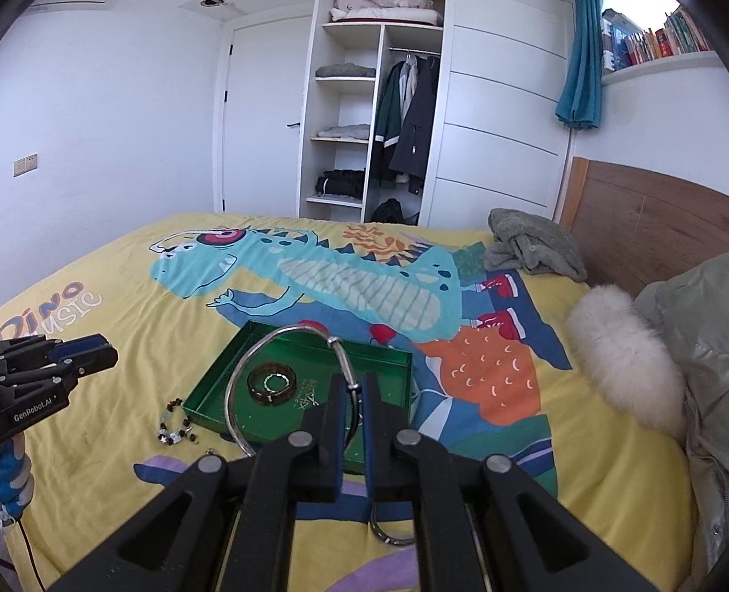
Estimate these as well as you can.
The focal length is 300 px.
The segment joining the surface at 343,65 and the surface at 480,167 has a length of 1.0 m.
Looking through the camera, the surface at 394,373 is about 0.5 m away.
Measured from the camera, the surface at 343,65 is 1.3 m away.
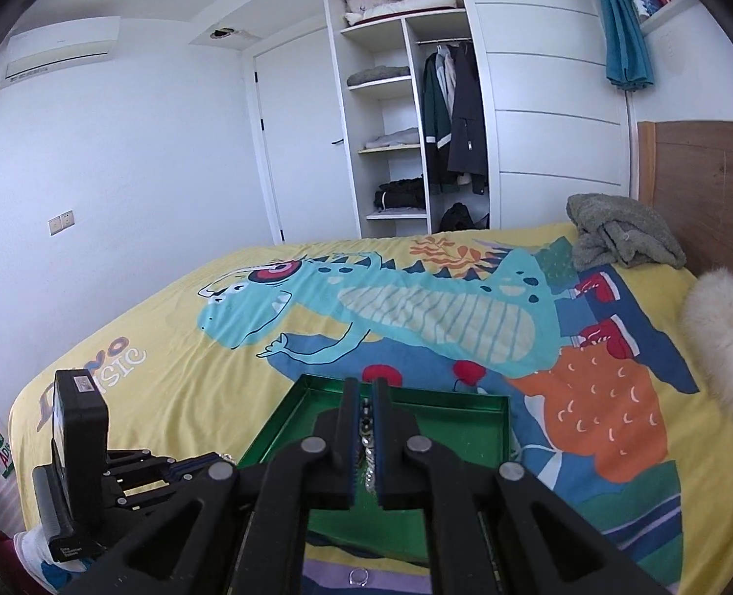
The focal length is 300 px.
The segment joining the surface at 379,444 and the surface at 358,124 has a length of 1.7 m.
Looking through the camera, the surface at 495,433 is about 0.3 m away.
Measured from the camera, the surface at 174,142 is 1.6 m away.
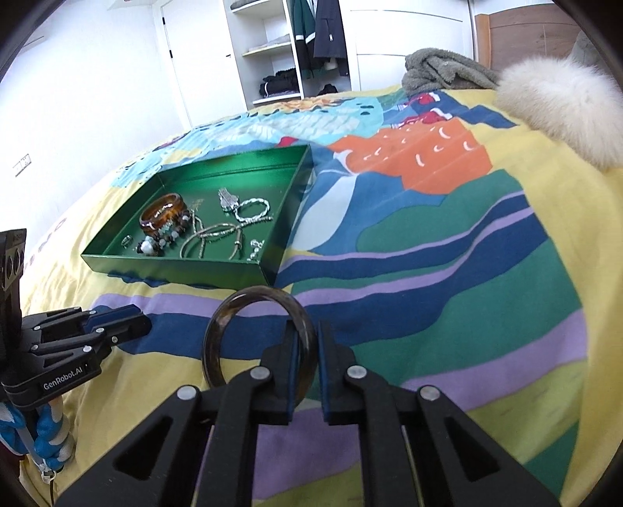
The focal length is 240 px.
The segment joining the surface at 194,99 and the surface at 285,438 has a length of 2.7 m.
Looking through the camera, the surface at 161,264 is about 0.2 m away.
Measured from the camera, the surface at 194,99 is 1.8 m away.
